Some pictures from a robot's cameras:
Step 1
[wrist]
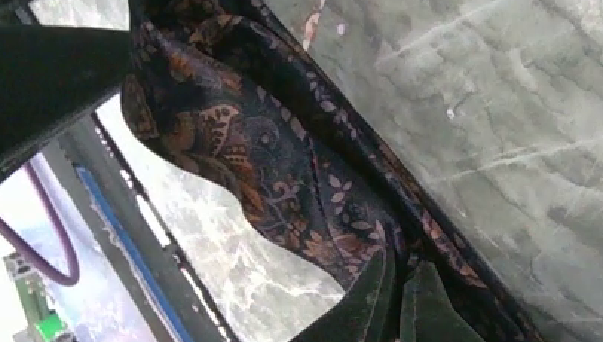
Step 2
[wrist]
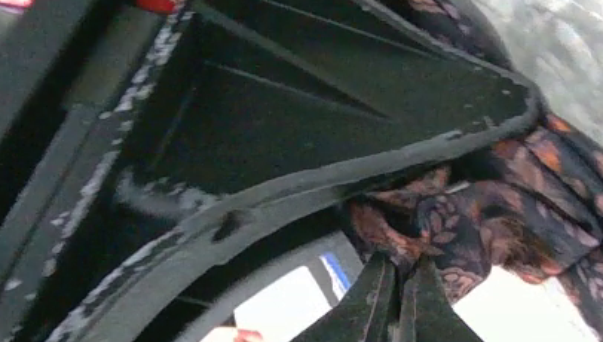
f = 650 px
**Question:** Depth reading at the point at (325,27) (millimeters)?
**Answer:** About 151 millimetres from the camera.

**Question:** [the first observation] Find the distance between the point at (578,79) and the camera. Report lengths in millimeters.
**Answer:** 101 millimetres or so.

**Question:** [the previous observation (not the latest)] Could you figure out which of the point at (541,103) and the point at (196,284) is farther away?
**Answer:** It would be the point at (196,284).

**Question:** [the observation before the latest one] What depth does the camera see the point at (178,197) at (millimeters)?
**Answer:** About 296 millimetres.

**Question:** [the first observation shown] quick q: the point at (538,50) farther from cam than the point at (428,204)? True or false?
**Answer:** False

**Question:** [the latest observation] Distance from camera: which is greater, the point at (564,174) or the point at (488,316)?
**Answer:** It's the point at (488,316).

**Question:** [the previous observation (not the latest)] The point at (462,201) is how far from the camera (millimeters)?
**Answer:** 137 millimetres.

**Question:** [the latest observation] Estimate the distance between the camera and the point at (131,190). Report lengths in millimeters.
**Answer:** Depth: 126 millimetres.

